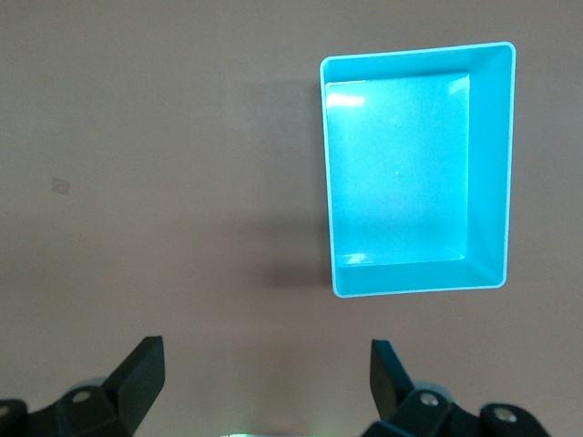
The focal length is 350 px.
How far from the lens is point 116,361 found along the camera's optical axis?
63.9cm

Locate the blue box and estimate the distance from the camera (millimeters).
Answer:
(492, 164), 492 millimeters

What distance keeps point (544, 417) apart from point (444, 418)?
74.4 centimetres

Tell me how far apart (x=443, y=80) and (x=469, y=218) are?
21.8 centimetres

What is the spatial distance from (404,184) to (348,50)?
0.728ft

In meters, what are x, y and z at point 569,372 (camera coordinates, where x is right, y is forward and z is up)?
(0.487, 0.617, -0.270)

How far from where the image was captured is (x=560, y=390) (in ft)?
2.047

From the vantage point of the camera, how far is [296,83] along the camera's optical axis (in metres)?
0.538

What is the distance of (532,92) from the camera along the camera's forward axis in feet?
1.740

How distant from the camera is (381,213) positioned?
574 mm

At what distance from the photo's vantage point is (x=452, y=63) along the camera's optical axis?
0.483m

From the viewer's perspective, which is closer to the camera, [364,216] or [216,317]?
[364,216]

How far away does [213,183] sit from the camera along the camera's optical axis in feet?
1.875

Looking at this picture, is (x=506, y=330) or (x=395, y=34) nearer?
(x=395, y=34)

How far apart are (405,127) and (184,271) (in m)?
0.433

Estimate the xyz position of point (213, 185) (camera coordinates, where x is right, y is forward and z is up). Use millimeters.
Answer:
(-130, 572, 56)

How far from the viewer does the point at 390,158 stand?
556mm

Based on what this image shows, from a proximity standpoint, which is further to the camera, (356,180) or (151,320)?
(151,320)
